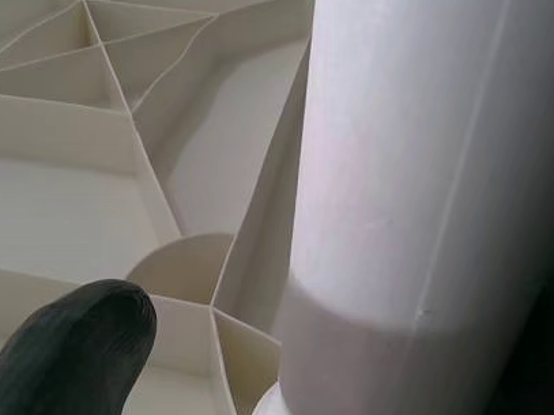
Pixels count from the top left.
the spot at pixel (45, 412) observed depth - 60mm
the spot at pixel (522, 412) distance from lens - 74mm
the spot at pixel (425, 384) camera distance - 68mm
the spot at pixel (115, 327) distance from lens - 79mm
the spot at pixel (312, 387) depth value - 76mm
